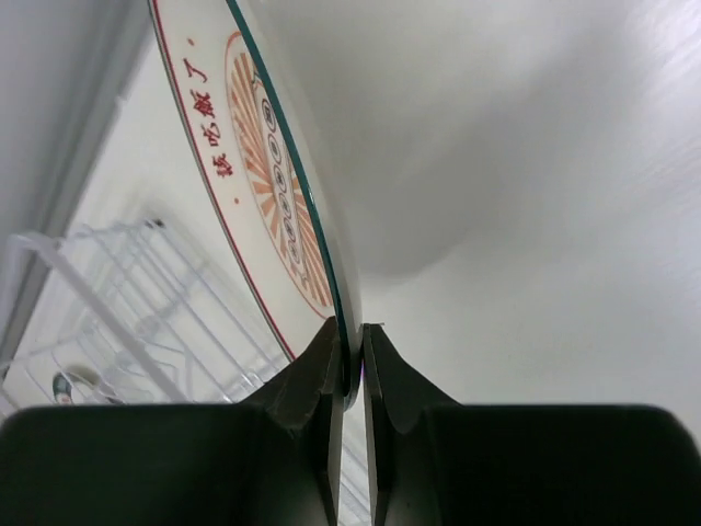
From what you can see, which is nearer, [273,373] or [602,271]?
[602,271]

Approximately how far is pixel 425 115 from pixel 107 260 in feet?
1.28

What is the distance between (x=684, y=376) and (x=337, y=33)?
0.949ft

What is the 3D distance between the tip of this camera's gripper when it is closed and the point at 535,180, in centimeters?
15.7

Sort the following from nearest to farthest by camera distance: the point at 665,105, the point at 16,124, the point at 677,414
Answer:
1. the point at 665,105
2. the point at 677,414
3. the point at 16,124

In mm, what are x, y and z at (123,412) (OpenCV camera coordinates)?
(-19, 11, 34)

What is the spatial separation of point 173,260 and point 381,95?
0.27 meters

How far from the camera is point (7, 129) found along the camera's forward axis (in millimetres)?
396

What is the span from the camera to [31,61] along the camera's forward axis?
0.36 meters

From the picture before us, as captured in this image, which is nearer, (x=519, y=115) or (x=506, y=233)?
(x=519, y=115)

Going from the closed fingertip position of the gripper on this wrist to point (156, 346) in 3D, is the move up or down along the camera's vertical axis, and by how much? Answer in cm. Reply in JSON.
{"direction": "down", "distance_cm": 6.9}

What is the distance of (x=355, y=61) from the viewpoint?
265 mm

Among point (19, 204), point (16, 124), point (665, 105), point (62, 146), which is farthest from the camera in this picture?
point (19, 204)

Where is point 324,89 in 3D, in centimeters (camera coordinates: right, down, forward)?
(-2.2, -11.7, 28.1)

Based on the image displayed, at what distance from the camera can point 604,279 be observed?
0.25m

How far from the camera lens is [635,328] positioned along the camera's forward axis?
24.9cm

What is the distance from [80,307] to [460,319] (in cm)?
48.8

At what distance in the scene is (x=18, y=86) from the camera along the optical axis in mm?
367

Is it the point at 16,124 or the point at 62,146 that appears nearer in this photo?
the point at 16,124

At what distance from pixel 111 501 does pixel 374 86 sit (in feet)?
0.89

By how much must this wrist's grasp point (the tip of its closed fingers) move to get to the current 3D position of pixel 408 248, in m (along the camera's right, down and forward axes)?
(0.037, -0.035, 0.148)

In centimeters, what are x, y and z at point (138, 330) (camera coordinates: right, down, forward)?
(-25.6, 7.2, 49.8)

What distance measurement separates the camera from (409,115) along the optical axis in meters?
0.26

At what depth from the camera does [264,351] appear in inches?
15.97

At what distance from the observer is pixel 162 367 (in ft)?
1.64

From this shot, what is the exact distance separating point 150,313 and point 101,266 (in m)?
0.08

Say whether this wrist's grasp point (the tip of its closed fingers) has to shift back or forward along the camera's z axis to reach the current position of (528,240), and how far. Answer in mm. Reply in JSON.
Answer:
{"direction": "forward", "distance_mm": 110}
